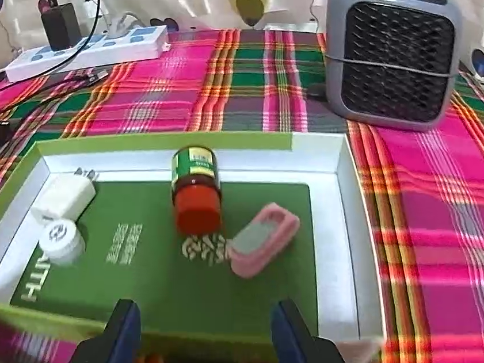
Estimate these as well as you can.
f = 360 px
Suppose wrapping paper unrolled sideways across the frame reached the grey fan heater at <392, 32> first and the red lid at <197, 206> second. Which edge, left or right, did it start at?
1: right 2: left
1

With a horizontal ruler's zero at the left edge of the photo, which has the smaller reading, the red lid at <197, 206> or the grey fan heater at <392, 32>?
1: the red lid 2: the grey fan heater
1

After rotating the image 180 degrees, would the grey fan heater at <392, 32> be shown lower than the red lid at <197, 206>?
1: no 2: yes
2

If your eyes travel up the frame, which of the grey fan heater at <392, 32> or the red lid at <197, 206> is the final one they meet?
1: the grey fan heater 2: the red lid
1

